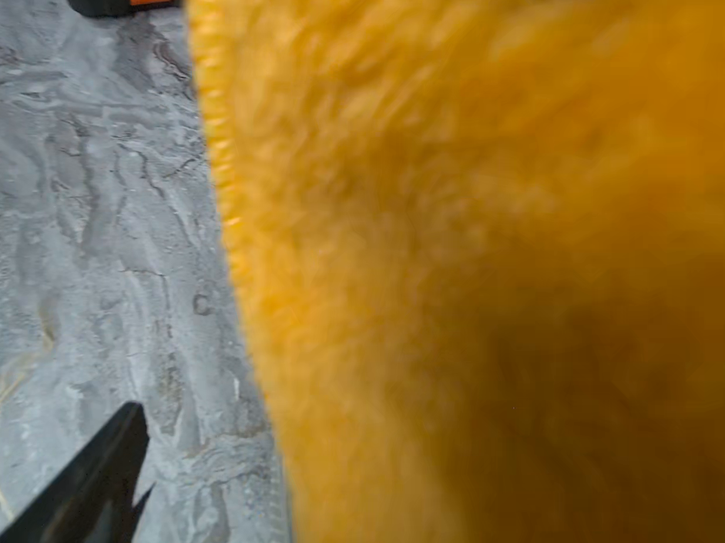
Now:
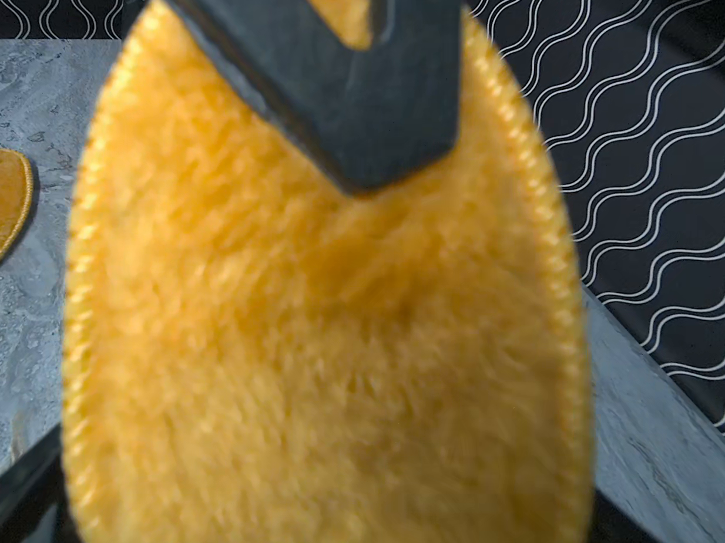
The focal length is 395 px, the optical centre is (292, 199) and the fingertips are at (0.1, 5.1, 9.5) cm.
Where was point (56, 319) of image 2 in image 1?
[51, 213]
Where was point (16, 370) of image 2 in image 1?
[25, 266]
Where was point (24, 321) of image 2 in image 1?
[18, 220]
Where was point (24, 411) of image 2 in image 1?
[47, 299]
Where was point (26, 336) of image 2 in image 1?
[24, 233]
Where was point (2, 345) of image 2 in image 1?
[2, 246]
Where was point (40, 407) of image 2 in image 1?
[61, 292]
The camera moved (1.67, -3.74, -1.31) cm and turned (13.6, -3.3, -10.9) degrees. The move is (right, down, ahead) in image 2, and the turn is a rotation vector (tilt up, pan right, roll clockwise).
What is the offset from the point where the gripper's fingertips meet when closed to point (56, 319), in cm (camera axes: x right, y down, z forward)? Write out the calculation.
Match in image 1: (51, 213)
Lens distortion: small, but non-square pixels can throw off triangulation
Depth by eye ≈ 28.1 cm
Right of the camera ≈ -16.8 cm
Down from the camera ≈ 8.0 cm
From the fingertips = (right, down, depth) - fingertips = (-16.8, 8.0, 28.1) - (0.1, 5.1, 9.5) = (-16.9, 2.9, 18.6) cm
If I closed now, would that point be between the fingertips? no
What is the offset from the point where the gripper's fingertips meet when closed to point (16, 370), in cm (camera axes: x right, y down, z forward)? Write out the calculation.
Match in image 1: (25, 266)
Lens distortion: small, but non-square pixels can throw off triangulation
Depth by eye ≈ 25.5 cm
Right of the camera ≈ -17.8 cm
Down from the camera ≈ 10.3 cm
From the fingertips = (right, down, depth) - fingertips = (-17.8, 10.3, 25.5) - (0.1, 5.1, 9.5) = (-17.9, 5.2, 16.0) cm
If I closed now, would that point be between the fingertips? no
